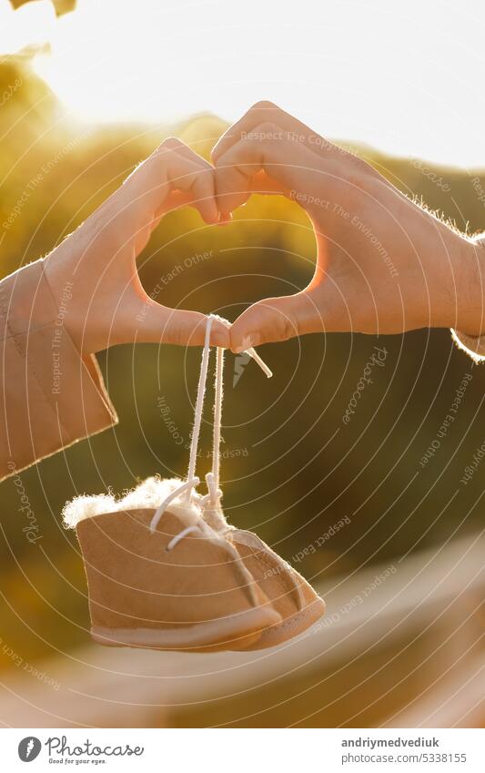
Prompt: I'd like to know the distance between the shoe sole at (195, 634) and the baby shoe at (165, 578). I need it in m. Just the number.
Response: 0.031

Prompt: depth of the shoe sole at (195, 634)
I need it in m. Just the number.
Response: 0.523

Prompt: What's the z-distance of point (157, 322) from the camera? I need it in m. Just the number.
Response: 0.554

Prompt: Work out how far point (227, 609) is from point (155, 600). I need it in m. Just the number.
Response: 0.038

Prompt: Estimate the real-world distance between point (157, 322) and point (358, 280). I need it in m. Just the number.
Response: 0.109

